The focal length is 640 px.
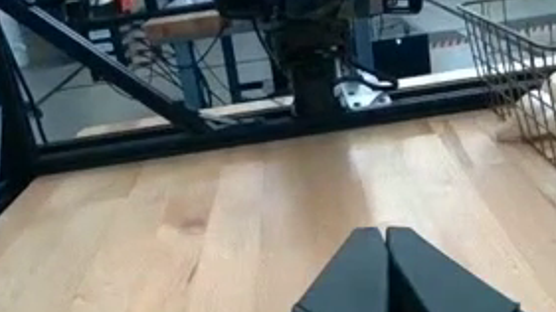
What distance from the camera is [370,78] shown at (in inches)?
31.32

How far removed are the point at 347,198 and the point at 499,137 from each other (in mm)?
191

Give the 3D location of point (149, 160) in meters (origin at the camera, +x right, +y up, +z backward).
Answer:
(-0.149, -0.006, -0.761)

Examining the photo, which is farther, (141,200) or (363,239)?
(141,200)

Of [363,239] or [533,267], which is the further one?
[533,267]

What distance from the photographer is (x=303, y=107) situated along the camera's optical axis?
0.754 m

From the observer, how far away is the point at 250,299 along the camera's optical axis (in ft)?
1.454

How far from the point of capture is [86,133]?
91.3 centimetres

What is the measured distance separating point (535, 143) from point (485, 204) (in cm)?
14.3

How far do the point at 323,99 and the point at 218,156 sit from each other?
0.138 meters

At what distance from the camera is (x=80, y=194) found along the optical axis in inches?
27.26

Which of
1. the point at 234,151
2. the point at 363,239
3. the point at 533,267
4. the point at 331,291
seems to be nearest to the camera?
the point at 331,291

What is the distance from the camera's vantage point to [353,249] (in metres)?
0.096

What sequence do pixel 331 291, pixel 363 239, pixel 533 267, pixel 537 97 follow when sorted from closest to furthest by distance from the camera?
1. pixel 331 291
2. pixel 363 239
3. pixel 533 267
4. pixel 537 97

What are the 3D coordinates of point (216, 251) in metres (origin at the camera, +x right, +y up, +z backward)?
(-0.048, -0.076, -0.516)

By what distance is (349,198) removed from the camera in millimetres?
572

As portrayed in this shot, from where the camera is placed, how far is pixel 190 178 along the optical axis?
68.2cm

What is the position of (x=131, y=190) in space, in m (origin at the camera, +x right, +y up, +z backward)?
(-0.151, -0.036, -0.679)

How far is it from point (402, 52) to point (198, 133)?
1800 millimetres

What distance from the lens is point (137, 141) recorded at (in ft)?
2.581

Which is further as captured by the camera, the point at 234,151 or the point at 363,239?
the point at 234,151

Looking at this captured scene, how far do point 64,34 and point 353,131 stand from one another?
0.340 m

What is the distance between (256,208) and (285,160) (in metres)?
0.116
